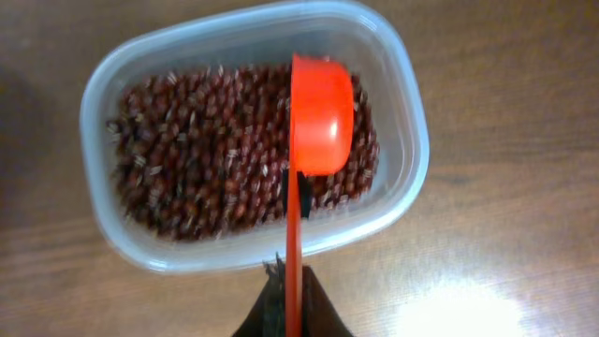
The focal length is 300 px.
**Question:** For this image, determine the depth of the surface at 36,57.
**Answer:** around 0.225 m

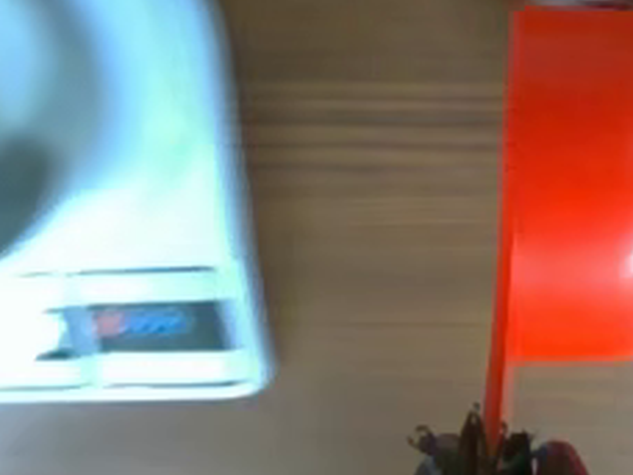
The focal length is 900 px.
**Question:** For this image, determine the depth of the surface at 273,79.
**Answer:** around 0.379 m

